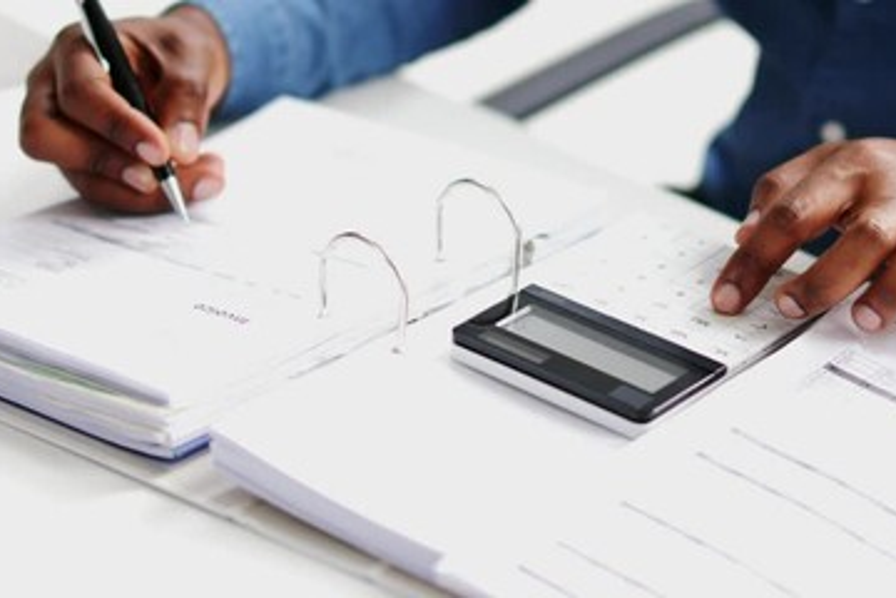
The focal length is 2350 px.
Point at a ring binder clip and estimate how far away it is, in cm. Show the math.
Location: (506, 210)
Edge pixels: (446, 185), (518, 307)
Apparent span = √((518 − 446)² + (307 − 185)²) = 142 px
Actual span ≈ 6.3 cm
Distance from the camera = focal length × actual span ÷ apparent span = 2350 × 6.3 ÷ 142 = 104.3 cm
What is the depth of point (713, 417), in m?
0.955
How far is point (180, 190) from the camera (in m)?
1.108
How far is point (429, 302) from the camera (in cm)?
103.3
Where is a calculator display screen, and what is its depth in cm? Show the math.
Location: (593, 347)
Edge pixels: (501, 322), (675, 379)
Apparent span = √((675 − 501)² + (379 − 322)²) = 183 px
Actual span ≈ 7.7 cm
Distance from the camera = focal length × actual span ÷ apparent span = 2350 × 7.7 ÷ 183 = 98.9 cm
